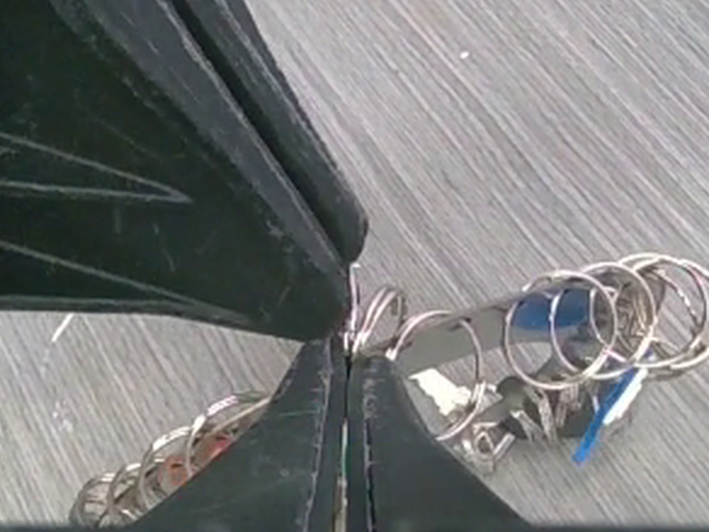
[request] Now find how far the surface at (353, 440) is from the surface at (210, 251).
[reply] around 1.9 in
[request] How much depth separates the surface at (353, 440) from the surface at (210, 251)?
[reply] around 1.4 in
[request] What is the true 3D distance from the surface at (18, 377) to the surface at (700, 27)?
[reply] around 11.9 in
[request] distance from camera to the surface at (52, 202)?
[reply] around 5.4 in
[request] How far from the camera would you say the surface at (129, 399) is?
[reply] around 12.8 in
